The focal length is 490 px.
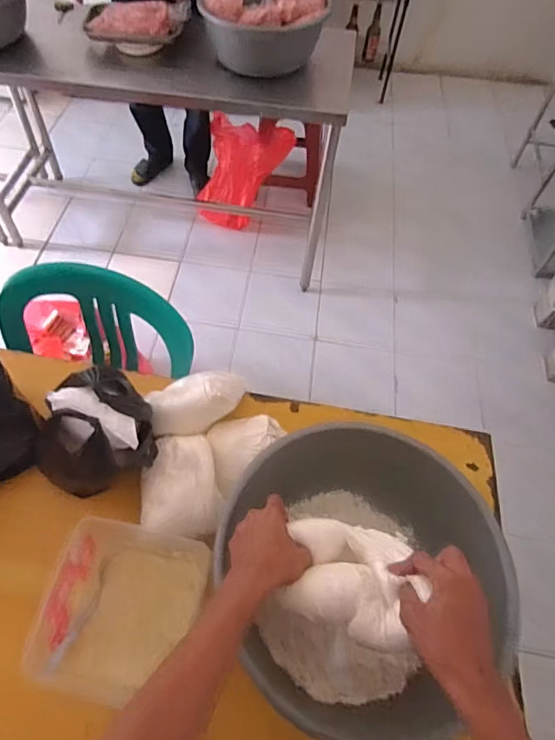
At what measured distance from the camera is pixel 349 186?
2.397 m

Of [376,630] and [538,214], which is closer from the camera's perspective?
[376,630]

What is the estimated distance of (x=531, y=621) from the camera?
1839mm

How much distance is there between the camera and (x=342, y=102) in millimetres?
1514

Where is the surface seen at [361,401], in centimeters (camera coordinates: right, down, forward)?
(28.8, 10.3, 176.7)

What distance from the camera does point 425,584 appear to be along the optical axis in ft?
1.849

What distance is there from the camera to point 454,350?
1884 millimetres

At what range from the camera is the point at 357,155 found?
2.512m

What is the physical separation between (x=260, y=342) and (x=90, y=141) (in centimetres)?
148.7

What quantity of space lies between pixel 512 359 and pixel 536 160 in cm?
92.0

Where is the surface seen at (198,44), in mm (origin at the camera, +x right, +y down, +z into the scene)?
(-241, -993, 1406)

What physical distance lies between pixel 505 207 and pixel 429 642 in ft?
7.350

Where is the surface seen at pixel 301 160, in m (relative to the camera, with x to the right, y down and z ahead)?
(0.114, -1.008, 2.293)

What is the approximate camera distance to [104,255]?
208.5 cm

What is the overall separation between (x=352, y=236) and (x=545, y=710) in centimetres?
178.3

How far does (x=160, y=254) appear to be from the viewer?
2.071 meters

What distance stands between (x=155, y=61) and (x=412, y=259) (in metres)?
1.255

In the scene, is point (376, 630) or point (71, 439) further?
point (71, 439)

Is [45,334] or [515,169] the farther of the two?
[515,169]

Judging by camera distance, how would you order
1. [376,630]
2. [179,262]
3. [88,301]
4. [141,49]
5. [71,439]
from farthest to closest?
[179,262] > [141,49] > [88,301] > [71,439] > [376,630]

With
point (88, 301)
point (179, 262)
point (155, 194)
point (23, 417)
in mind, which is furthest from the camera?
point (155, 194)

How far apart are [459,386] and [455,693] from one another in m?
1.474

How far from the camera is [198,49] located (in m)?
1.417
